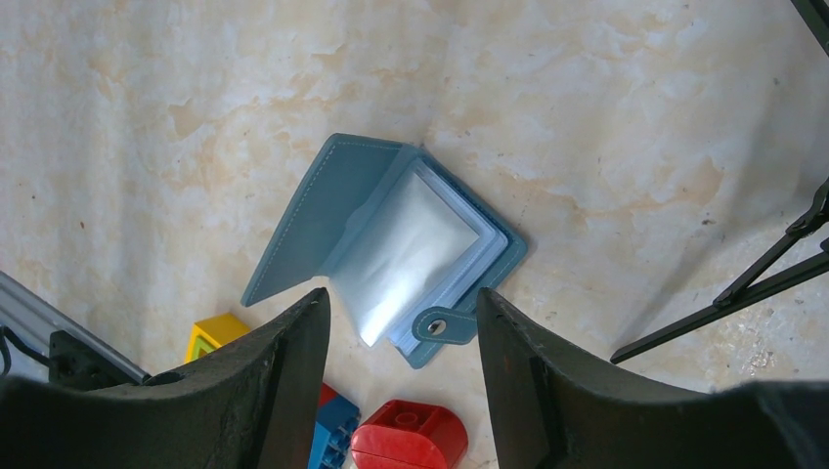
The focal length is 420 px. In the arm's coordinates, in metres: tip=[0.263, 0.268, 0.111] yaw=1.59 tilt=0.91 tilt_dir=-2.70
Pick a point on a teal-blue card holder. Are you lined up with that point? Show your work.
Teal-blue card holder: at (391, 243)
Spot straight below the gripper: (480, 267)
Gap right in the image ~ -0.050 m
Gap up in the image ~ 0.011 m
Image right, in the arm's axes = (cos(yaw), sin(yaw)) = (cos(1.59), sin(1.59)) = (-0.019, 1.000)
Image up, in the arm's axes = (-sin(yaw), cos(yaw)) = (-1.000, -0.019)
Move = gap right * image right + gap up * image up = -0.050 * (-0.019, 1.000) + 0.011 * (-1.000, -0.019) = (-0.010, -0.050) m
New position = tip + move = (0.263, 0.268) + (-0.010, -0.050) = (0.253, 0.218) m
Distance to move = sqrt((-0.010)**2 + (-0.050)**2) = 0.051 m
Lined up (within 0.02 m)? 0.051 >= 0.02, so no
